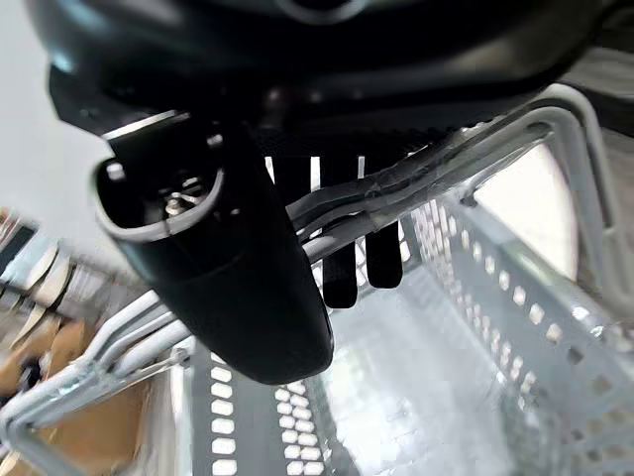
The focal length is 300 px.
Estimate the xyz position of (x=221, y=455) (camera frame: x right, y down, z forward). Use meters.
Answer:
(-0.072, 0.159, 0.226)

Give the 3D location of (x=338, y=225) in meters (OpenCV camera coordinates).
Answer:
(0.007, -0.007, 0.095)

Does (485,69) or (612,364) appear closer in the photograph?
(485,69)

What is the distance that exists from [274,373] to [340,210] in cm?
5.0

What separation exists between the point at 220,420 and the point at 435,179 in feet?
0.781

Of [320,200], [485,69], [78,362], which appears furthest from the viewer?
[78,362]

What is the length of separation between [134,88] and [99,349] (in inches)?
5.00

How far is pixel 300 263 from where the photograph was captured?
66mm

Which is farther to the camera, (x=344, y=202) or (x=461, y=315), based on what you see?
(x=461, y=315)

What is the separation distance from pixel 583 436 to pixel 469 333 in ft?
0.444

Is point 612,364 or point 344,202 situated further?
point 612,364

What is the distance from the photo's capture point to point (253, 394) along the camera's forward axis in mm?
271

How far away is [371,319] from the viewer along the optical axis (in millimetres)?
409

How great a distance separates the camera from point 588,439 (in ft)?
0.595

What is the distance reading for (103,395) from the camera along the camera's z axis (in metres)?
0.154

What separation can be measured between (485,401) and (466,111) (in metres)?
0.310

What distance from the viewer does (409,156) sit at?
9.6 cm

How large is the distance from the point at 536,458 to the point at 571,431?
2.70 inches

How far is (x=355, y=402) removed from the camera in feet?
1.111

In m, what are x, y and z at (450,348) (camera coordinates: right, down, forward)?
(0.146, 0.111, 0.325)

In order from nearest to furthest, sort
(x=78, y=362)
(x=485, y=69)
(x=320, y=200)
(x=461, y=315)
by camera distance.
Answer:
(x=485, y=69) < (x=320, y=200) < (x=78, y=362) < (x=461, y=315)

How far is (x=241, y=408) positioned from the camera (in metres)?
0.256

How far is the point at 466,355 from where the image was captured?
12.28 inches
